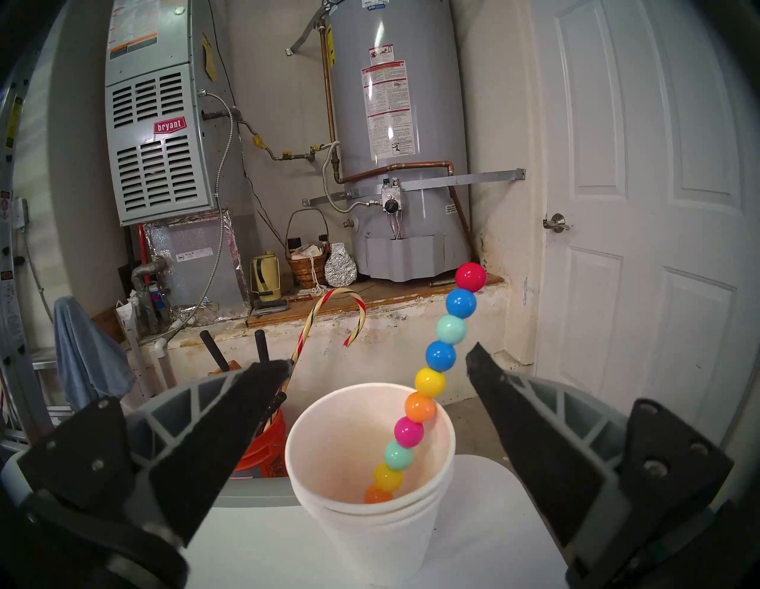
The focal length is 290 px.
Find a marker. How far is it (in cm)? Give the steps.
Position in the image: (436, 382)
Edges: (415, 380), (442, 392)
Size in pixels = √((442 - 415)² + (392 - 380)²) = 30 px
True size ≈ 1.7 cm
Depth = focal length · true size / size in pixels = 290 · 1.7 / 30 = 16.4 cm
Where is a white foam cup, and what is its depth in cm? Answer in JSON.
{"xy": [371, 513], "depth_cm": 11.1}
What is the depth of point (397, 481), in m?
0.17
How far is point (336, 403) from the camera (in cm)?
18.5
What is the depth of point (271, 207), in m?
1.65
